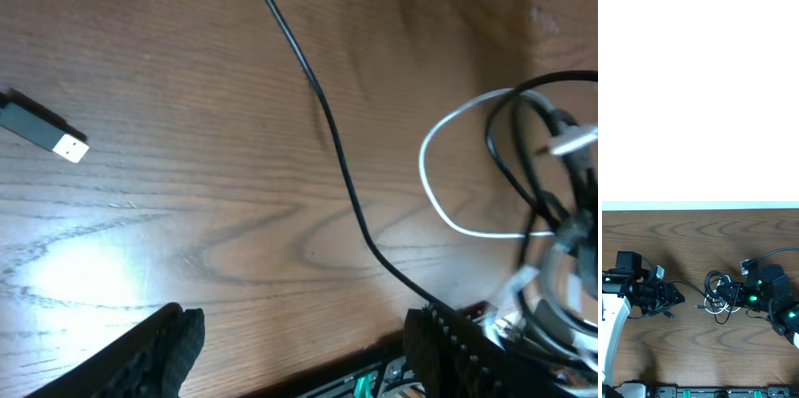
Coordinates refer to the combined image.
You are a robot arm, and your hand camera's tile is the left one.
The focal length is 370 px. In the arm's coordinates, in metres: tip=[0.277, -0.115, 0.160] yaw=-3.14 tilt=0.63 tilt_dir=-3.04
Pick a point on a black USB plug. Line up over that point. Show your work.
Black USB plug: pixel (46, 128)
Going straight down, the gripper lands at: (138, 162)
Error right in the picture ≈ -0.043 m
Error up in the picture ≈ 0.027 m
Picture right, in the arm's axes = (cos(yaw), sin(yaw)) = (cos(-3.14), sin(-3.14)) = (-1.000, -0.002)
Picture up, in the arm's axes = (-sin(yaw), cos(yaw)) = (0.002, -1.000)
Move = error right * picture right + error up * picture up = -0.043 * (-1.000, -0.002) + 0.027 * (0.002, -1.000) = (0.043, -0.027) m
New position = tip + move = (0.277, -0.115) + (0.043, -0.027) = (0.320, -0.142) m
Length of the move = sqrt(0.043^2 + (-0.027)^2) = 0.051 m
Lined up already (within 0.02 m)? 0.051 >= 0.02, so no
